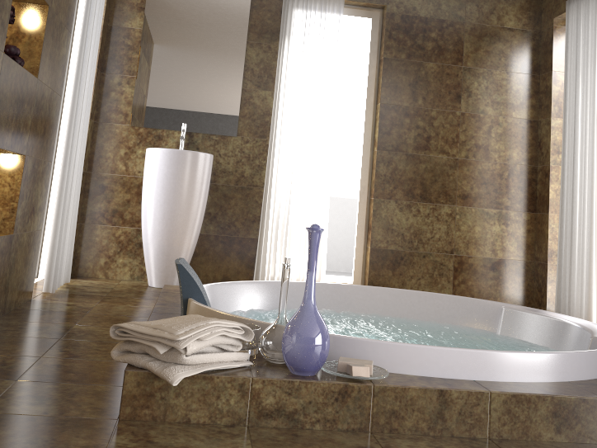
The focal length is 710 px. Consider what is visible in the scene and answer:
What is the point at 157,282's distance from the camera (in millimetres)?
4818

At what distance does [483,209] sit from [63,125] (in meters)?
3.10

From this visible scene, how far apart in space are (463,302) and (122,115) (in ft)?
8.93

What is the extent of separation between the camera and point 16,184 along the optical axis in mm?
3275

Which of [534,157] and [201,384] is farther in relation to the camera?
[534,157]

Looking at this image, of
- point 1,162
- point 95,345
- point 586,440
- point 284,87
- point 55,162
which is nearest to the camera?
point 586,440

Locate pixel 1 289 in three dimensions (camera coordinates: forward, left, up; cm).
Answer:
(322, 129, -27)

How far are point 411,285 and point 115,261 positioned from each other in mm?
2115

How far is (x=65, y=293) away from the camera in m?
4.20

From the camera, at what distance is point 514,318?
3516 mm

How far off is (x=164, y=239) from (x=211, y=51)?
1423 mm

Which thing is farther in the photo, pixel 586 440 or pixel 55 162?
pixel 55 162

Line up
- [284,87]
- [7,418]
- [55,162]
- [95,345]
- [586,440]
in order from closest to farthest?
1. [7,418]
2. [586,440]
3. [95,345]
4. [55,162]
5. [284,87]

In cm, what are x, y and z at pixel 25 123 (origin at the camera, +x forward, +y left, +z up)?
(319, 123, 45)

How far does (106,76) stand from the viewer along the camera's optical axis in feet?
16.5

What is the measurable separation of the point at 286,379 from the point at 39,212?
219 cm

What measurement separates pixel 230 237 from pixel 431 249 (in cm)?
148

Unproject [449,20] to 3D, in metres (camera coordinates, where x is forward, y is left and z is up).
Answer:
(5.37, -1.18, 1.57)

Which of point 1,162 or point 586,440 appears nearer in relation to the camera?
point 586,440

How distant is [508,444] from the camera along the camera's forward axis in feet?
6.80

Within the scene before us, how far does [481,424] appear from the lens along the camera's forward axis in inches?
83.0

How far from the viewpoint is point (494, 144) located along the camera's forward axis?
5444 mm

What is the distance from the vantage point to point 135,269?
512 cm
